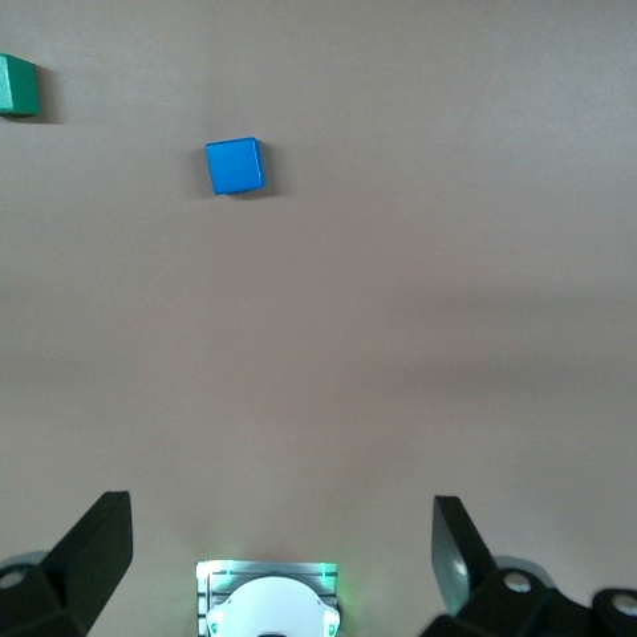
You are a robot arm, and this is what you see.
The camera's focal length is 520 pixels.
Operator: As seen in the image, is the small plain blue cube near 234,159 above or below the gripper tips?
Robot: In the image, the small plain blue cube near 234,159 is above the gripper tips.
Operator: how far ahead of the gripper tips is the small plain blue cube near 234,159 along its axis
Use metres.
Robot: 0.367 metres ahead.
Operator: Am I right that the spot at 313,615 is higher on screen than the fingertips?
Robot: No.
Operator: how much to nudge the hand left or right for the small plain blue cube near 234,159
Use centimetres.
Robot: 7.2 centimetres to the left to line up with the small plain blue cube near 234,159.
